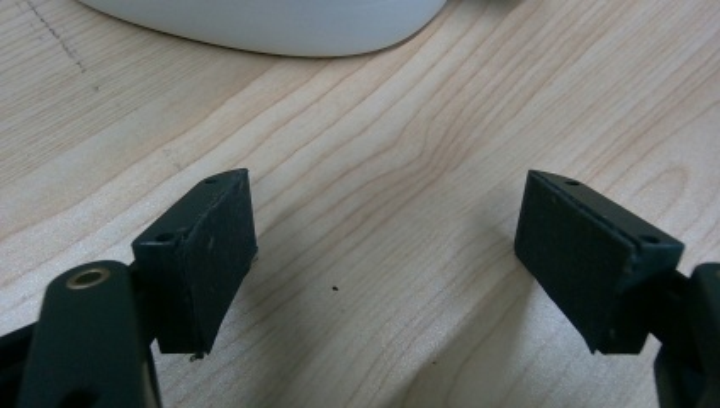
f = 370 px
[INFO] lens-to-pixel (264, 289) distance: 0.097 m
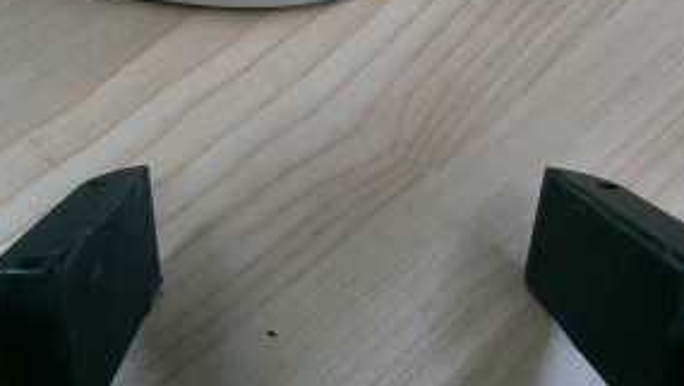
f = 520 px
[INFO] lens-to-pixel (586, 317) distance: 0.079 m
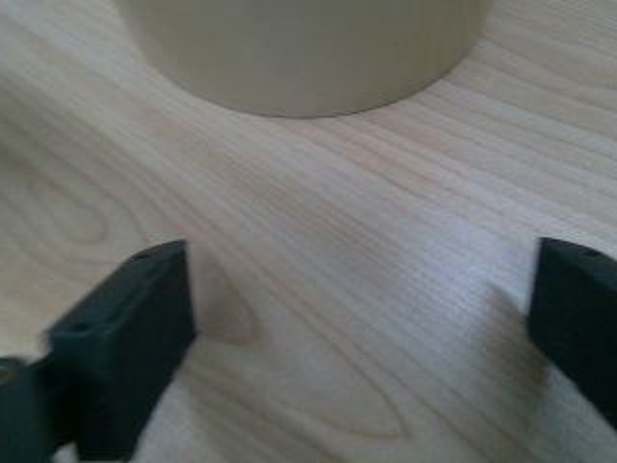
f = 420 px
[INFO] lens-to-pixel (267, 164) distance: 0.123 m
